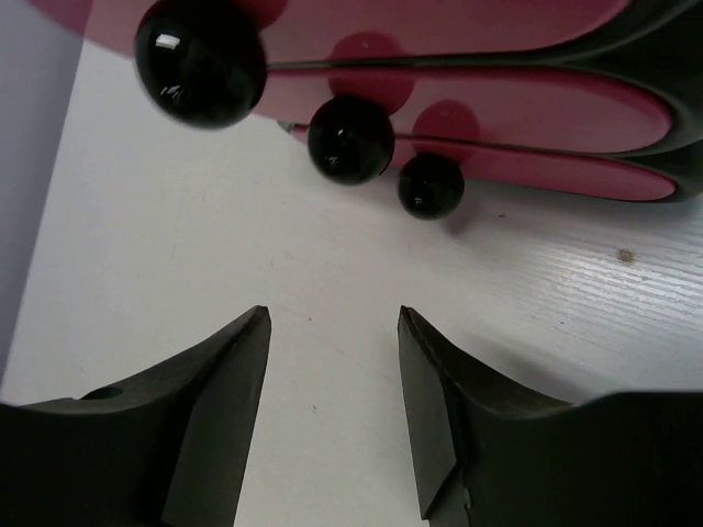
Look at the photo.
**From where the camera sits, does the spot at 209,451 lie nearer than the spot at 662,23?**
No.

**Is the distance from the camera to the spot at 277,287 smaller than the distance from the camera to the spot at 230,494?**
No.

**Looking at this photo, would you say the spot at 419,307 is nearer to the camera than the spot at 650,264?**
No.

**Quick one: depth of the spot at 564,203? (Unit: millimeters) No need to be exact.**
191 mm.

